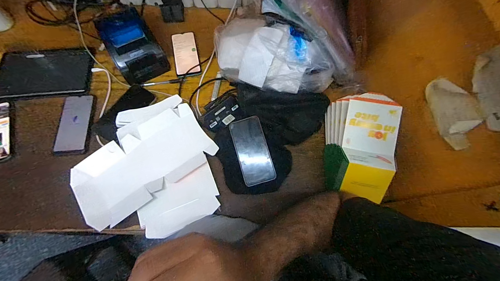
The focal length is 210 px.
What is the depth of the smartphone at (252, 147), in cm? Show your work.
Opposite edges: (243, 118), (262, 183)
Physical size across the line of sight ≈ 16.4 cm
Size in pixels = √((262 − 243)² + (183 − 118)²) = 68 px
Depth = focal length × physical size / size in pixels = 210 × 16.4 / 68 = 50.6 cm
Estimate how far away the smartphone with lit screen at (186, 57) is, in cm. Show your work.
Opposite edges: (184, 32), (190, 75)
Physical size across the line of sight ≈ 13.2 cm
Size in pixels = √((190 − 184)² + (75 − 32)²) = 43 px
Depth = focal length × physical size / size in pixels = 210 × 13.2 / 43 = 64.5 cm
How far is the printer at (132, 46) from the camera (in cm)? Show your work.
Opposite edges: (114, 13), (150, 80)
Physical size across the line of sight ≈ 20.8 cm
Size in pixels = √((150 − 114)² + (80 − 13)²) = 76 px
Depth = focal length × physical size / size in pixels = 210 × 20.8 / 76 = 57.5 cm
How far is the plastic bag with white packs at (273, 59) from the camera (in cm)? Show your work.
Opposite edges: (214, 39), (333, 71)
Physical size across the line of sight ≈ 30.8 cm
Size in pixels = √((333 − 214)² + (71 − 39)²) = 123 px
Depth = focal length × physical size / size in pixels = 210 × 30.8 / 123 = 52.6 cm
